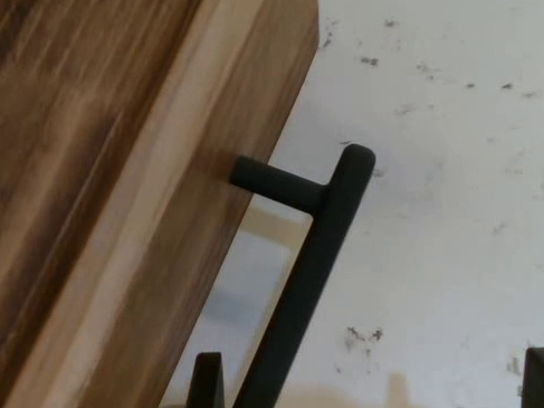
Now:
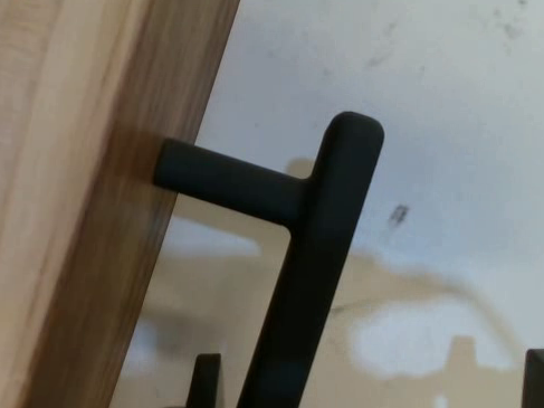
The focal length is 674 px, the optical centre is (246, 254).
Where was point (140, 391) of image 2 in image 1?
out of view
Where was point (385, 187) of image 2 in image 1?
out of view
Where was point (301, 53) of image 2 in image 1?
out of view
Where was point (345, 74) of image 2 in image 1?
out of view
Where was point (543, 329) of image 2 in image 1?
out of view
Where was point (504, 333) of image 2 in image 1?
out of view
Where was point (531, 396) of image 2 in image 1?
on the gripper
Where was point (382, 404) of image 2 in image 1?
out of view
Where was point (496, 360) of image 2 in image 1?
out of view
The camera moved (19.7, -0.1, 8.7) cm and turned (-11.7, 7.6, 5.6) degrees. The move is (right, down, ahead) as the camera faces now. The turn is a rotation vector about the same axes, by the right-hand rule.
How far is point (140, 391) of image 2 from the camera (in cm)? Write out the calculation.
Same point in image 1: out of view, so can't triangulate
Estimated depth ≈ 24.3 cm
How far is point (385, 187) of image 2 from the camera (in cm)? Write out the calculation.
Same point in image 1: out of view, so can't triangulate
Estimated depth ≈ 24.3 cm
